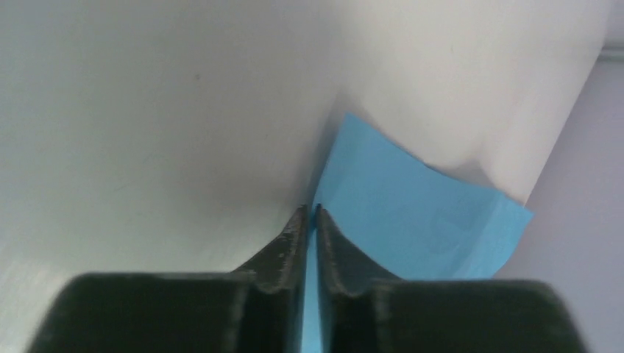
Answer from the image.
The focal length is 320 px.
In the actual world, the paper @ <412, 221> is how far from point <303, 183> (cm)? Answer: 13.0
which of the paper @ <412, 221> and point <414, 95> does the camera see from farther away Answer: paper @ <412, 221>
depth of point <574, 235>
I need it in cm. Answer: 54.9
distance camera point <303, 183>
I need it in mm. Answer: 151
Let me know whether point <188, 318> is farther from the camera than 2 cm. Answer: Yes
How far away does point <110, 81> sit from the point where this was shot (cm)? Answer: 8.7
